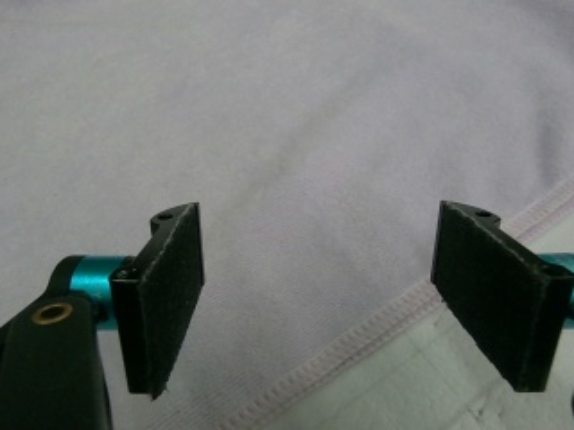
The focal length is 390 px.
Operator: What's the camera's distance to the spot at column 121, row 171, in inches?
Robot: It's about 6.8 inches away.
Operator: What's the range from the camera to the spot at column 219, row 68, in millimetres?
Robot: It's about 217 millimetres away.
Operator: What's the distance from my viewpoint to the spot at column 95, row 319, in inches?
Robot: Somewhere near 2.8 inches.
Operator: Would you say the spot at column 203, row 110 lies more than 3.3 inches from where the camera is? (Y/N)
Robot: Y.
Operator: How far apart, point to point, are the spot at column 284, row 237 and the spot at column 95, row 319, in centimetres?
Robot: 8.7 centimetres
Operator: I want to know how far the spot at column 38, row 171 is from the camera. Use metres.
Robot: About 0.175 metres.
